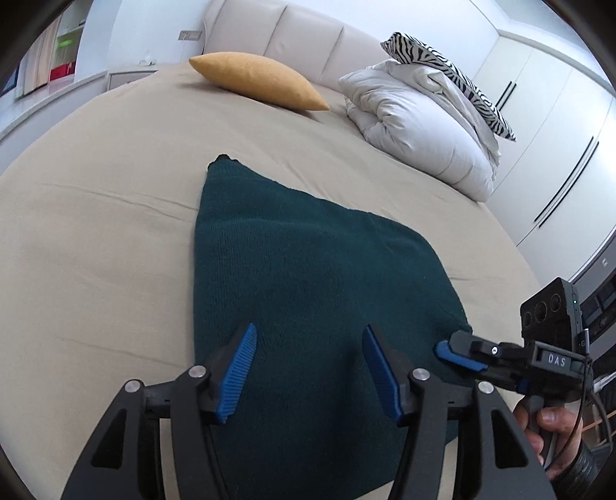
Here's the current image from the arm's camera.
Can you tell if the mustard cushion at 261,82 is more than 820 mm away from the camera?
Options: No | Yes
No

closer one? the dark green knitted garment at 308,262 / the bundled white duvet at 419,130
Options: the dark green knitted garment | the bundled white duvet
the dark green knitted garment

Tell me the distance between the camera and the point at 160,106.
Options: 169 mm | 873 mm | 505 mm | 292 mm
292 mm

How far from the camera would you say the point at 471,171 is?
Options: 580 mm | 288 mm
580 mm

